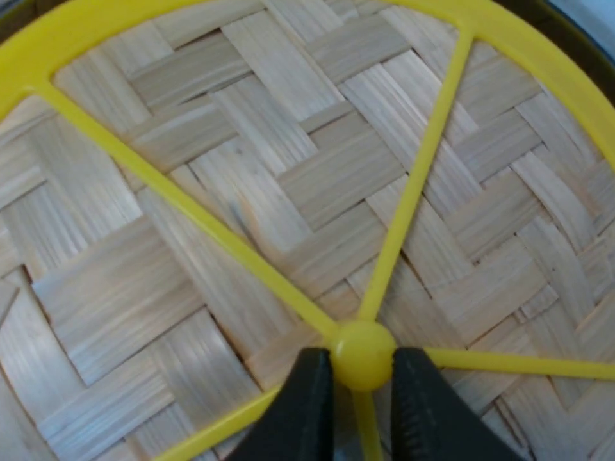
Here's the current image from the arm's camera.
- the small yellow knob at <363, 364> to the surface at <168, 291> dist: 4.3 centimetres
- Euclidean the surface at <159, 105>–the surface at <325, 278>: 5.6 centimetres
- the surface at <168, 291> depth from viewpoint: 12.1 centimetres
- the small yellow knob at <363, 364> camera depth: 11.2 centimetres
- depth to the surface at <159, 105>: 13.7 centimetres
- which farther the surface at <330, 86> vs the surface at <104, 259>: the surface at <330, 86>
